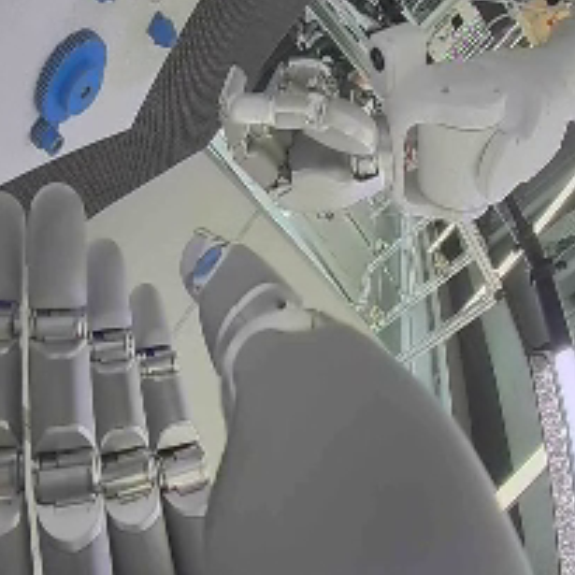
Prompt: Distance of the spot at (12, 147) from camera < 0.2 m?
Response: No.

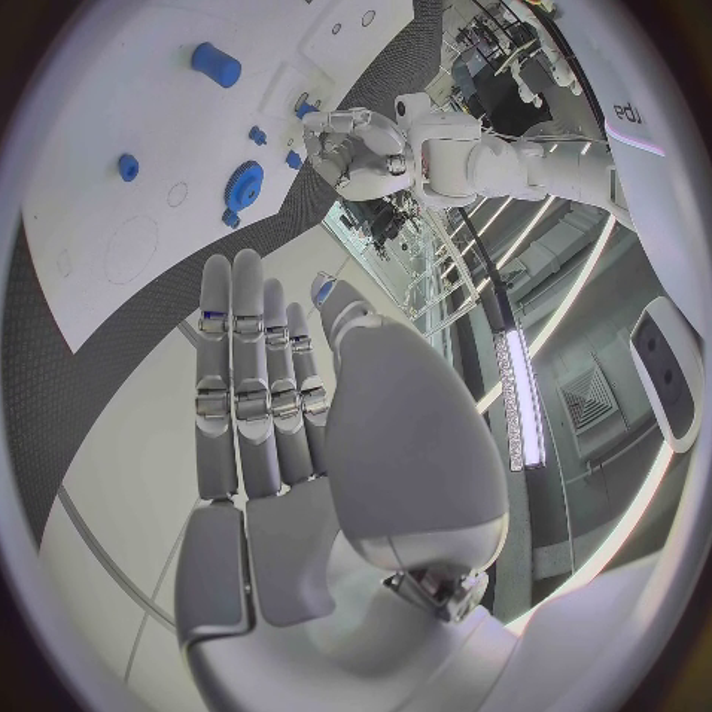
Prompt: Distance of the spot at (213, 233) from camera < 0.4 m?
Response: Yes.

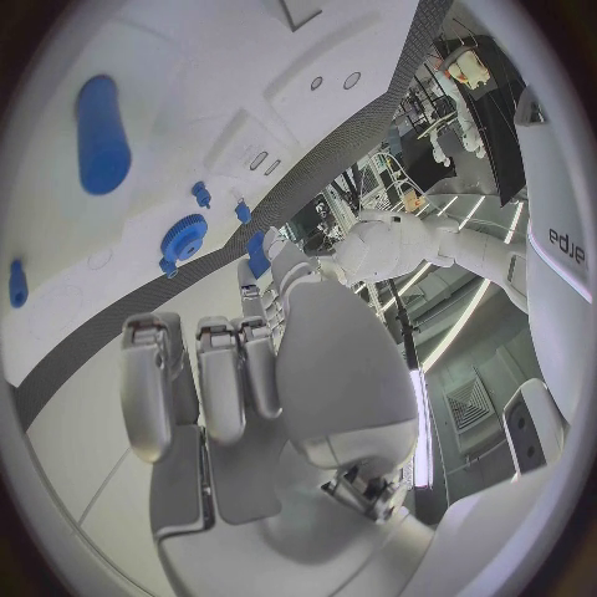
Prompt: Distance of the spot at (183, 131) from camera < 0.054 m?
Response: No.

